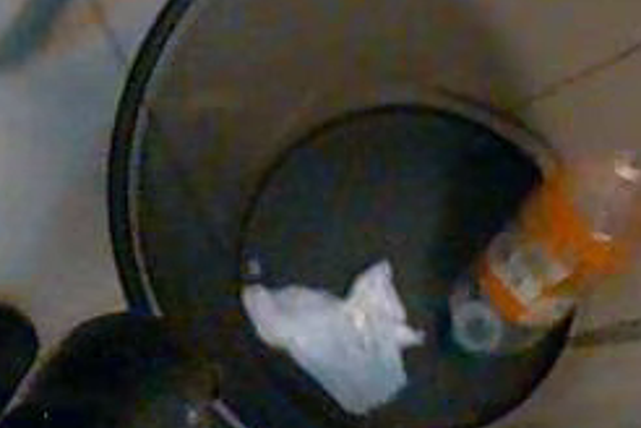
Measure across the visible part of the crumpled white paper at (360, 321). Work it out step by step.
True span ≈ 7.1 cm
Edges: (290, 357), (402, 301)
Span in pixels = √((402 - 290)² + (357 - 301)²) = 125 px
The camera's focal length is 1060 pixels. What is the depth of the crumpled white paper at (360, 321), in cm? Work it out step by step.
Depth = focal length × true span / span in pixels = 1060 × 7.1 / 125 = 60.2 cm
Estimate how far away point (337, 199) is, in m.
0.607
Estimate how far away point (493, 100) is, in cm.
59.9
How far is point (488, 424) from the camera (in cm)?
59.5
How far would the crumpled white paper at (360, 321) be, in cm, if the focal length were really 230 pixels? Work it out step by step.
Depth = focal length × true span / span in pixels = 230 × 7.1 / 125 = 13.1 cm
